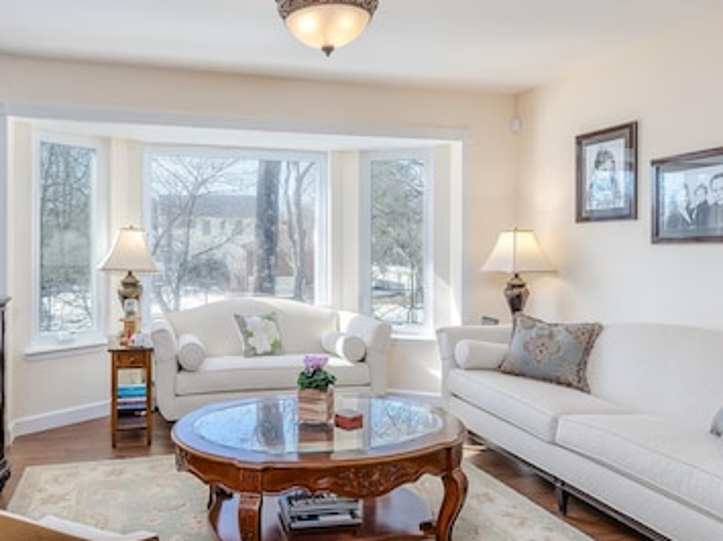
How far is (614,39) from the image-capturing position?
3.97 metres

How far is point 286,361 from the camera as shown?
448 centimetres

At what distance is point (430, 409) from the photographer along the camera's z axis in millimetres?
3128

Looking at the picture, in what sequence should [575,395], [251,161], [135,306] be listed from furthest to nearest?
[251,161], [135,306], [575,395]

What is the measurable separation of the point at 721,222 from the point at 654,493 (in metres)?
1.64

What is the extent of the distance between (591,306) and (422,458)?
246 centimetres

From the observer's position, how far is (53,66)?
391cm

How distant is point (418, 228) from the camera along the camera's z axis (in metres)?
5.46

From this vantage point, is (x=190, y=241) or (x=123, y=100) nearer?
(x=123, y=100)

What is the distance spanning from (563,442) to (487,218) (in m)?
2.42

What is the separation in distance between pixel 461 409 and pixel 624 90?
232cm

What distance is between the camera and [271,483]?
2.30 m

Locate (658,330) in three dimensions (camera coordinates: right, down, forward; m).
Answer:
(1.65, 0.33, 3.71)

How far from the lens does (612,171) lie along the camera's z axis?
4.29m

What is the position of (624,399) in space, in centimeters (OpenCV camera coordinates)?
(143, 71, 364)

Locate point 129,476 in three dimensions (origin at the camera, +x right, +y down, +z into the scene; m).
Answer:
(-1.30, 1.15, 3.35)

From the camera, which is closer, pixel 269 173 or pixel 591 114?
pixel 591 114

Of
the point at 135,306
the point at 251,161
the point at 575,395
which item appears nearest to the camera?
the point at 575,395

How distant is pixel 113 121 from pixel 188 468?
262 cm

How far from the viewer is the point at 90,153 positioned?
4648 mm

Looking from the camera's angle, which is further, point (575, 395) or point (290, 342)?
point (290, 342)

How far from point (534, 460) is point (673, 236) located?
158 centimetres

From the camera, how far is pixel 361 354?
4.56m
